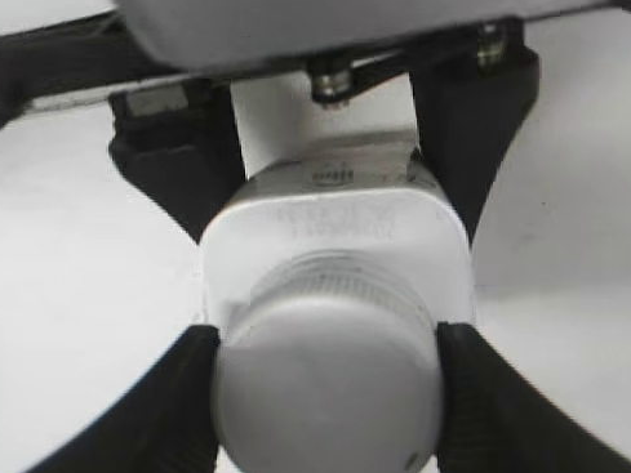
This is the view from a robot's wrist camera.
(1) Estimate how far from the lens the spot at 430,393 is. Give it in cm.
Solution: approximately 9.6 cm
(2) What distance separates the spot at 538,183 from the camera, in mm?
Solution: approximately 211 mm
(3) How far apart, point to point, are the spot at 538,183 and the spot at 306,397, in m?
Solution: approximately 0.144 m
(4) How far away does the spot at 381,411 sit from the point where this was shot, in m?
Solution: approximately 0.096 m
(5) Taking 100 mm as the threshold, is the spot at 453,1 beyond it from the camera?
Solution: no
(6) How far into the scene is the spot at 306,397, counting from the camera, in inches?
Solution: approximately 3.8 in
